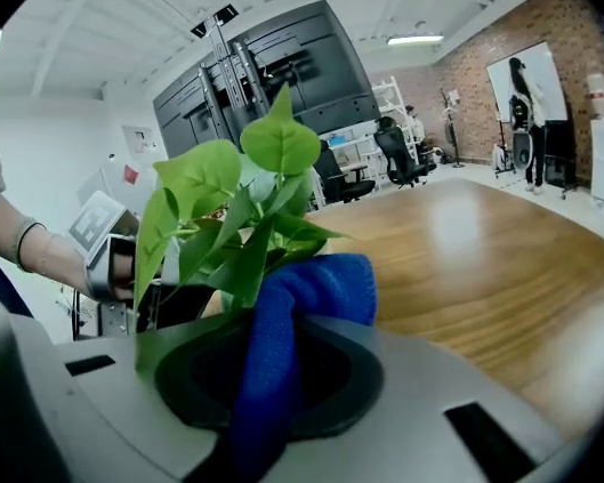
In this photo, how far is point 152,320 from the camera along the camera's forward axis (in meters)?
0.142

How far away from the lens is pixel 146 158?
1.384 metres

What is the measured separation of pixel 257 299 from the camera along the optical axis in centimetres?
9.5

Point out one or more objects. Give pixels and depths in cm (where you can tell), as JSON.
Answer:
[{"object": "leaves", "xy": [246, 198]}, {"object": "blue cloth", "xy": [284, 318], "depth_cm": 9.1}]

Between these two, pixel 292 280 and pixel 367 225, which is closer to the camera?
pixel 292 280

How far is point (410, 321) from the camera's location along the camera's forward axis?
5.56 inches

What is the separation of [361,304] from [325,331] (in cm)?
4.4

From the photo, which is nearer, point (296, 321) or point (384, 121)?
point (296, 321)

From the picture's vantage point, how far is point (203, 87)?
1.656 feet

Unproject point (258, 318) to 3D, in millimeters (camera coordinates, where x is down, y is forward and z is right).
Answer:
(42, 89, -23)

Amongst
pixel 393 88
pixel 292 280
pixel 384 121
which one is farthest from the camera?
pixel 393 88

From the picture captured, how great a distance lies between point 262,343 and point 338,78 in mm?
874

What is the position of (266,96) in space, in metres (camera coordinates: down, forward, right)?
(-0.557, 0.523, -0.121)

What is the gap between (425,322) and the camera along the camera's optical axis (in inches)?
5.28

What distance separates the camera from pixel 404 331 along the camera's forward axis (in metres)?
0.135

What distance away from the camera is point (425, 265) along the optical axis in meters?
0.194

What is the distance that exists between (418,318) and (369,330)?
0.333ft

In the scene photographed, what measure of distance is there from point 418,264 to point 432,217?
0.461ft
